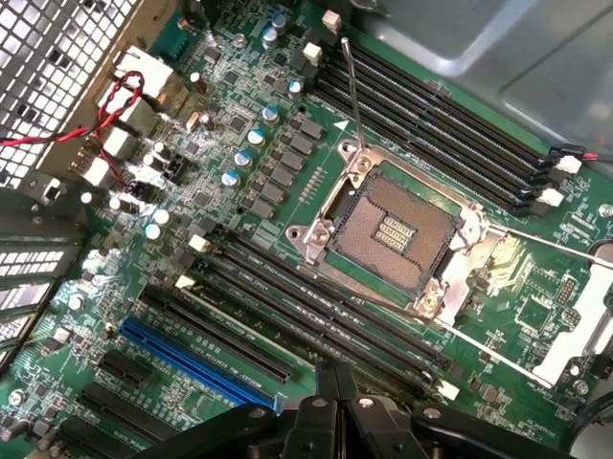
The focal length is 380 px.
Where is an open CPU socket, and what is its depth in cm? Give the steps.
Pixel: (397, 229)
Edge pixels: (360, 293), (428, 176)
Apparent size = √((428 − 360)² + (293 − 176)²) = 135 px
True size ≈ 7.6 cm
Depth = focal length × true size ÷ apparent size = 380 × 7.6 ÷ 135 = 21.4 cm
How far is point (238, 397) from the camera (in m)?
0.195
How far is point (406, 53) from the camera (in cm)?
21.3
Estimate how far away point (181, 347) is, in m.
0.201
